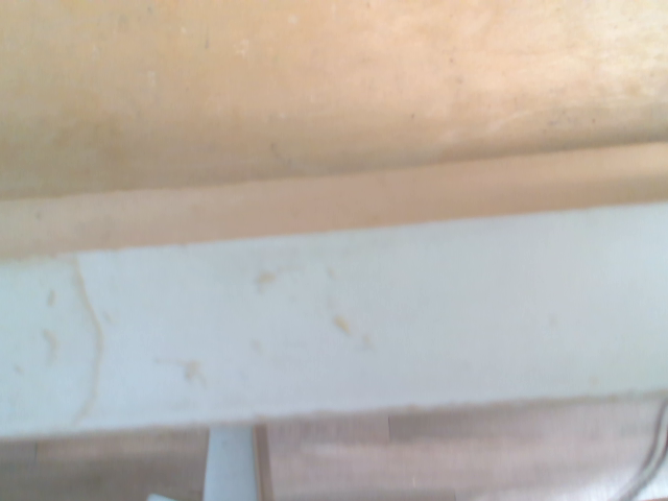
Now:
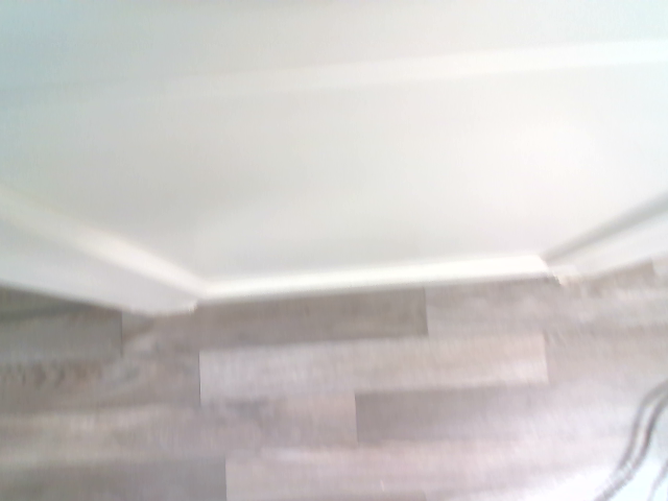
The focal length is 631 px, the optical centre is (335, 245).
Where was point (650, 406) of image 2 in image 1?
out of view
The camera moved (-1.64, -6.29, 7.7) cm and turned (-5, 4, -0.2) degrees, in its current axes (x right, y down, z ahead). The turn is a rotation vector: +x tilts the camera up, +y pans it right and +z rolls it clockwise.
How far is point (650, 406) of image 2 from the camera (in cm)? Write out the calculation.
Match in image 1: out of view, so can't triangulate
Depth ≈ 80.3 cm
